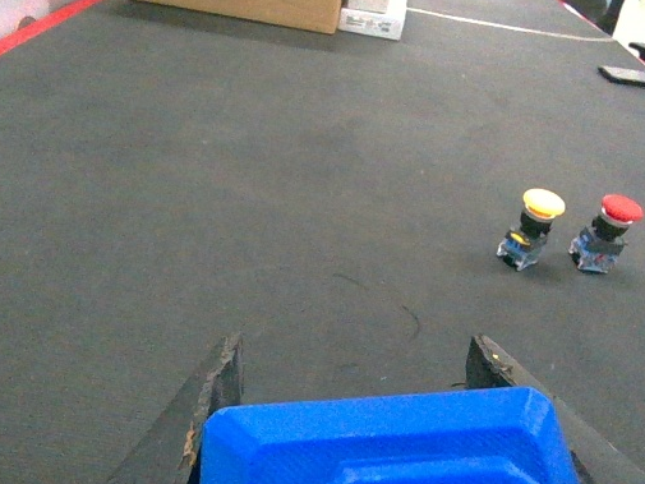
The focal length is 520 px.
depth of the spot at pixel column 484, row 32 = 1.326m.
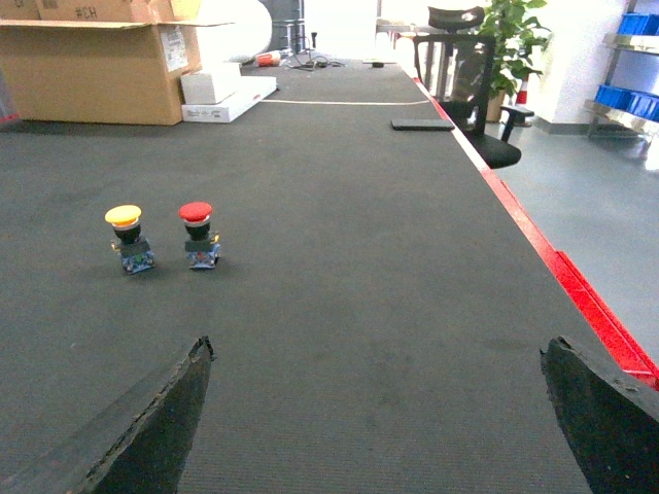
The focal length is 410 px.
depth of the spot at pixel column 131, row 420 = 0.071m.
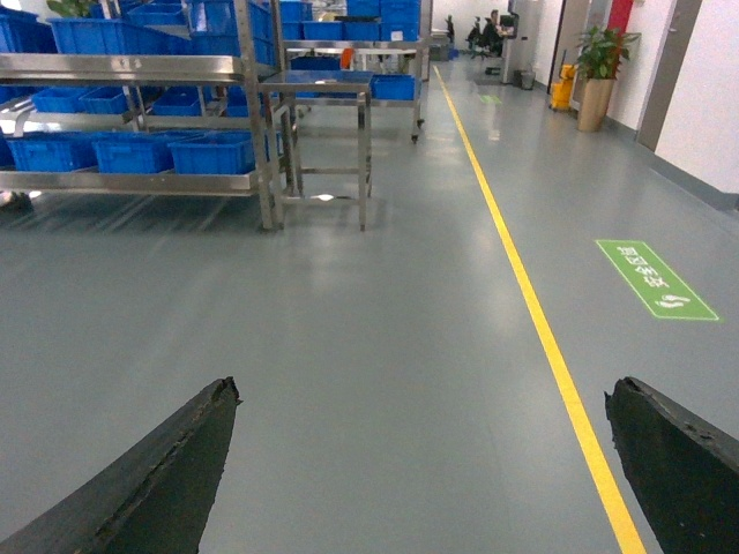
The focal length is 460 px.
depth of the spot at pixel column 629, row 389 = 0.095m.
